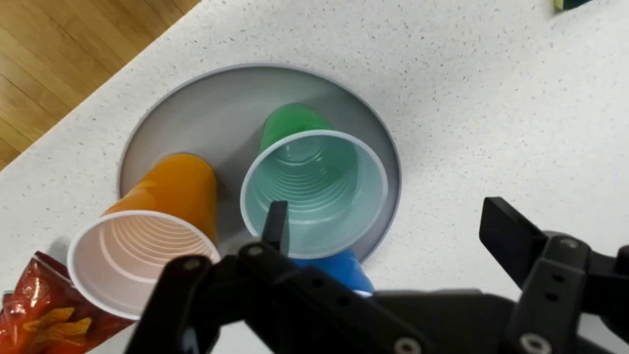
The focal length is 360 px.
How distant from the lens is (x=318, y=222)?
0.298 meters

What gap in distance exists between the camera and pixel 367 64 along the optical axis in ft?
1.017

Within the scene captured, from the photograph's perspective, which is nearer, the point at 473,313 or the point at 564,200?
the point at 473,313

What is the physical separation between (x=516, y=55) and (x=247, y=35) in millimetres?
240

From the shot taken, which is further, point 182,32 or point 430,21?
point 430,21

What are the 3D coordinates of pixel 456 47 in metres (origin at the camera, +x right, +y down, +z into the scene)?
(0.122, -0.109, 0.314)

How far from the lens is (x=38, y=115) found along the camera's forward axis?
1101 mm

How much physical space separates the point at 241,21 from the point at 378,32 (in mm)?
111

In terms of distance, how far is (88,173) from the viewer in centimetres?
31.9

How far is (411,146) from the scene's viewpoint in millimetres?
356

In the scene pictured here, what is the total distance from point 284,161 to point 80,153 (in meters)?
0.175

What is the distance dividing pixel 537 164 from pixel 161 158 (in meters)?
0.385

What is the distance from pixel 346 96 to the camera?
0.310 metres

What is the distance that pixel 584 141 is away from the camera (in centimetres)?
38.6

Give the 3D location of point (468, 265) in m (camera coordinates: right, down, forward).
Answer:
(0.190, 0.117, 0.453)

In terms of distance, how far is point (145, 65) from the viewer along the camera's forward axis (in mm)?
284

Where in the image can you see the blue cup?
(339, 271)

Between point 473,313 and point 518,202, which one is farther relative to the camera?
point 518,202
